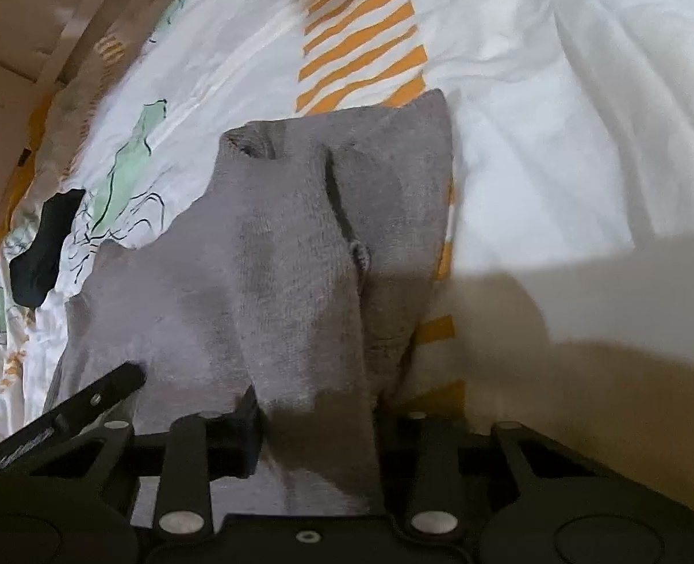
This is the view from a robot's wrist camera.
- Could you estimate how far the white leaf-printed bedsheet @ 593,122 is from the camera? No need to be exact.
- Maybe 112 mm.
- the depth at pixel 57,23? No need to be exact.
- The depth is 974 mm.
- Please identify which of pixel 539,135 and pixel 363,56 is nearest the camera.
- Pixel 539,135 is the nearer one.
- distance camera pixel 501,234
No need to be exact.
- That's 127 mm.
